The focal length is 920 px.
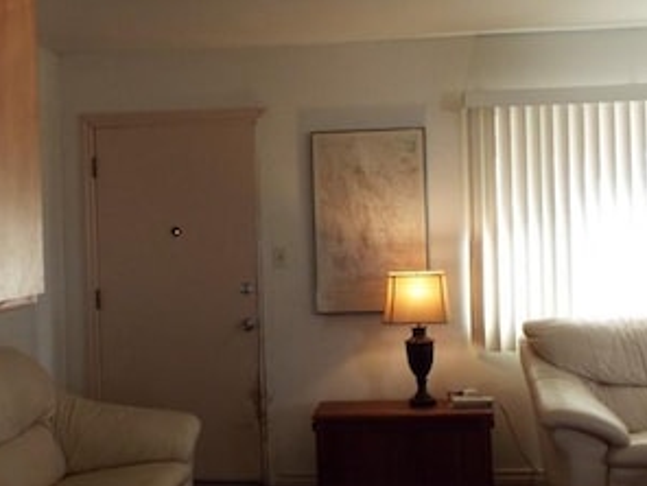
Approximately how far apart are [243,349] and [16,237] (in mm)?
3655

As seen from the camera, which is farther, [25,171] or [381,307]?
[381,307]

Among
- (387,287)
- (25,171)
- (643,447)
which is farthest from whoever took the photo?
(387,287)

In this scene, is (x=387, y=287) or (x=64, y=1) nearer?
(x=64, y=1)

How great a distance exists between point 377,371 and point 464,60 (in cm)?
173

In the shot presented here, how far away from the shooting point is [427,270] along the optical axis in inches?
194

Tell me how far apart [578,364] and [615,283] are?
58 centimetres

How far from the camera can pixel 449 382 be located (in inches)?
193

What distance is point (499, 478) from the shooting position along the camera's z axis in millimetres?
4877

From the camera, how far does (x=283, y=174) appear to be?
4.98 m

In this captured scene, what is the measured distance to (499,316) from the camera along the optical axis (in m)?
4.89

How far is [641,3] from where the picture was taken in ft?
14.3

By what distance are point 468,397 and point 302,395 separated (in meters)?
0.91

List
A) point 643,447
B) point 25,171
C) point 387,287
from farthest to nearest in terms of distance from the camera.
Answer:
point 387,287, point 643,447, point 25,171

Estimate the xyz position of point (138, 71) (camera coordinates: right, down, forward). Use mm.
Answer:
(-1023, -950, 5050)

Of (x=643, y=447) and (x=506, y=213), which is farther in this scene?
(x=506, y=213)

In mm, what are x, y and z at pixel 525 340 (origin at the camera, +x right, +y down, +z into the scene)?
(1021, 491, 4646)

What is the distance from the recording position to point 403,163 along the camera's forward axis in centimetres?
490

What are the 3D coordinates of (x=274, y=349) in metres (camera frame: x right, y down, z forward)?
(-0.27, 0.58, 4.97)

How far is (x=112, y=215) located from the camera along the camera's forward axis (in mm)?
5046

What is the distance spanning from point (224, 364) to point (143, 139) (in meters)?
1.31

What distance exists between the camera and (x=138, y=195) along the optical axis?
16.5ft

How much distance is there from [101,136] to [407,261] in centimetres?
182
